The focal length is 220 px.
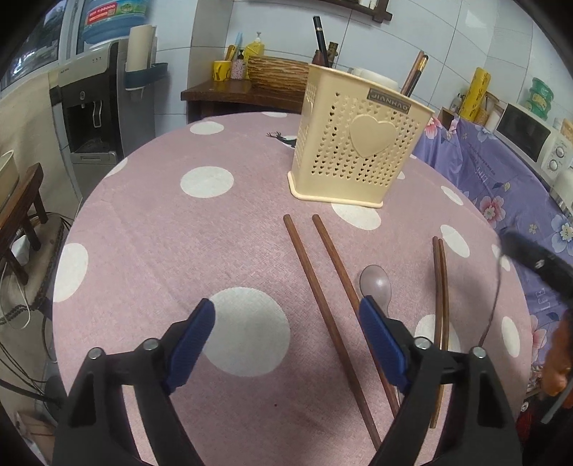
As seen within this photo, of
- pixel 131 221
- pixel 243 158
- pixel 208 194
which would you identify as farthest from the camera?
pixel 243 158

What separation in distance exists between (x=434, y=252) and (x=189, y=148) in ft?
1.280

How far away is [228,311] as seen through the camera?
152 millimetres

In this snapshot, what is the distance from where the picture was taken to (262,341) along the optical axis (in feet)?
0.467

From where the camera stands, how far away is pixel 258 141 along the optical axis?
0.353 meters

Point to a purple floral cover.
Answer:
(501, 179)

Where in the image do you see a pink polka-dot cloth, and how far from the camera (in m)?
(172,229), 0.192 m

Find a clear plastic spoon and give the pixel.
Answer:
(376,283)

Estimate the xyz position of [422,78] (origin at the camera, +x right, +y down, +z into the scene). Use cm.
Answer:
(75.0, -90.1, 79.4)

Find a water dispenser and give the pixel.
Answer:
[92, 100]

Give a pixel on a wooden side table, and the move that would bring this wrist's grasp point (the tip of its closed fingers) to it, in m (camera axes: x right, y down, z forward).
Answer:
(243, 90), offset (-0.161, -0.594, 0.537)

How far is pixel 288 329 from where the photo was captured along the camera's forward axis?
152 mm

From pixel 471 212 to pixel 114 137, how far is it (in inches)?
42.52

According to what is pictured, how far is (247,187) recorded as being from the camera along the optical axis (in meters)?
0.257

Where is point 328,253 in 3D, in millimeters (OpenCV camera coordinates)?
(40, 12, 209)

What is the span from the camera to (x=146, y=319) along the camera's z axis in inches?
5.18

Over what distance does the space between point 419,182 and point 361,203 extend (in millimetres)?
224

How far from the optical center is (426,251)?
0.242 m

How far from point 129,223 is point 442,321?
34.0 cm

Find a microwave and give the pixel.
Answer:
(530,140)

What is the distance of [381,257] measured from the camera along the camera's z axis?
0.219 m

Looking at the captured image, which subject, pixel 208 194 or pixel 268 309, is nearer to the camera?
pixel 268 309
